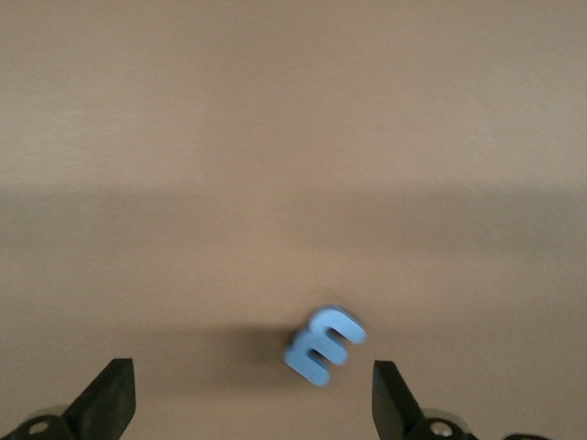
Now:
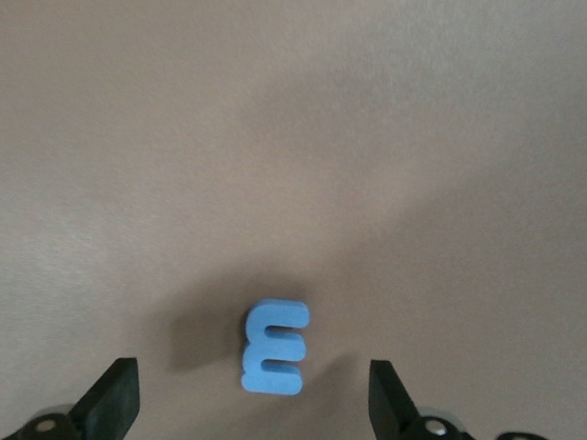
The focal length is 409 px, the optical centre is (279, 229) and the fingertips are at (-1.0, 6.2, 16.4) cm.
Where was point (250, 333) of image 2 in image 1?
[304, 333]
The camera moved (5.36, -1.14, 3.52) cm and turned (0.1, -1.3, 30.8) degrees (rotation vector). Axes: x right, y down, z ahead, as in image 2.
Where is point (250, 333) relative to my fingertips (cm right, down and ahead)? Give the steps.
Same point in image 1: (304, 333)
Lens distortion: small
Corrected for the turn = (304, 333) rotated by (-0.1, 1.3, -30.8) degrees = (363, 304)
Disparity in x = 363 - 250 = 113 px
Pixels from centre = 363 - 279 = 84 px
Depth = (focal length × move right - pixels from centre × move ahead) / disparity = (409 × 5.36 - 84 × 3.52) / 113 = (2192.24 - 295.68) / 113 = 1896.56 / 113 = 16.8 cm
Right of the camera = (x - centre x) × depth / focal length = (250 - 279) × 16.8 / 409 = -1.2 cm
Down from the camera = (y - centre y) × depth / focal length = (333 - 229) × 16.8 / 409 = 4.3 cm
From the fingertips = (right, down, depth) - fingertips = (-1.2, 4.3, 16.8) - (-1.0, 6.2, 16.4) = (-0.2, -1.9, 0.4) cm
Is that point where the fingertips would close? no
